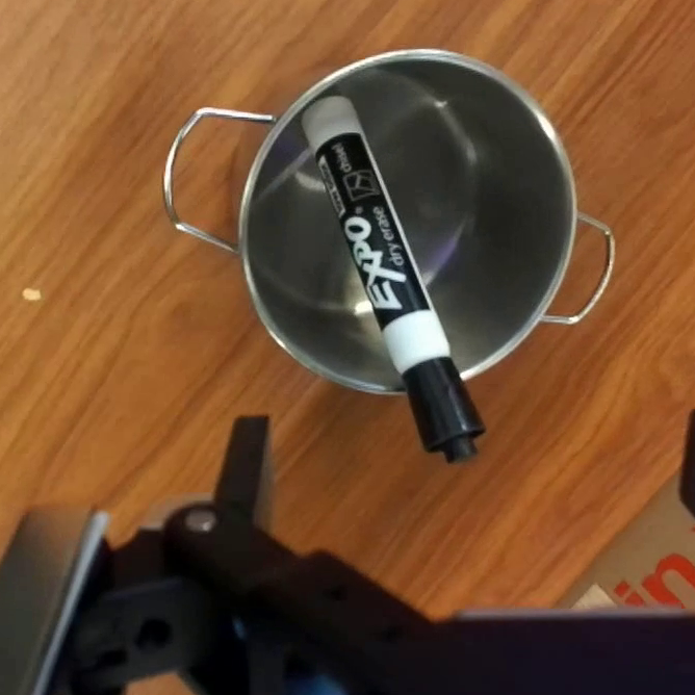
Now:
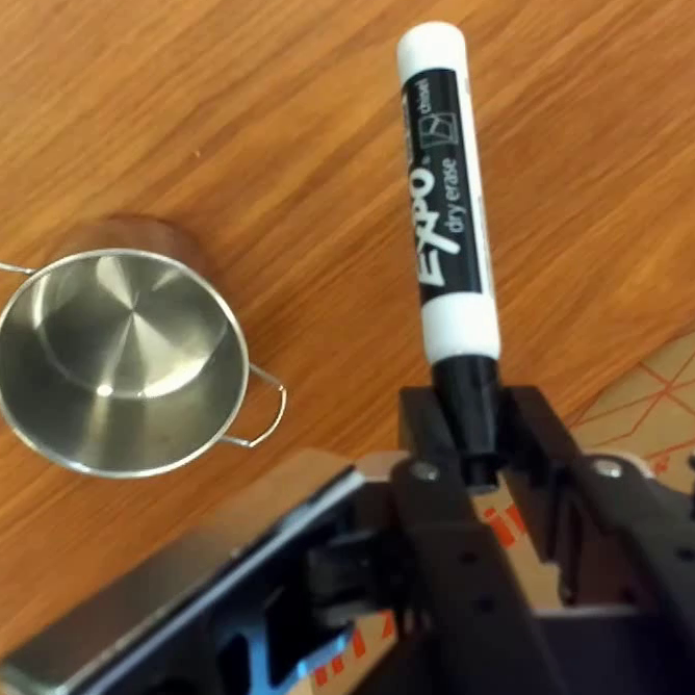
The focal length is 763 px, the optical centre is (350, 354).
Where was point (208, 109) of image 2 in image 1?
out of view
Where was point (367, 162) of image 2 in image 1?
out of view
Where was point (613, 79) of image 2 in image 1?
out of view
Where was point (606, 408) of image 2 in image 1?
out of view
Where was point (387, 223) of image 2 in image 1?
[653, 18]
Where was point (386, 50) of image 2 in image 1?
out of view
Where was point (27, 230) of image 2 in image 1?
[213, 108]
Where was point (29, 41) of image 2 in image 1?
out of view
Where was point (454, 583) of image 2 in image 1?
on the gripper
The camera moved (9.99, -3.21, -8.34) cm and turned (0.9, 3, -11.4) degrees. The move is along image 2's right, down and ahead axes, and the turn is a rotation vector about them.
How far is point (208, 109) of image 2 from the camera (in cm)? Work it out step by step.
Same point in image 1: out of view, so can't triangulate
Depth ≈ 33.4 cm
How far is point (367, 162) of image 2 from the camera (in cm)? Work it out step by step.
Same point in image 1: out of view, so can't triangulate
Depth ≈ 35.8 cm
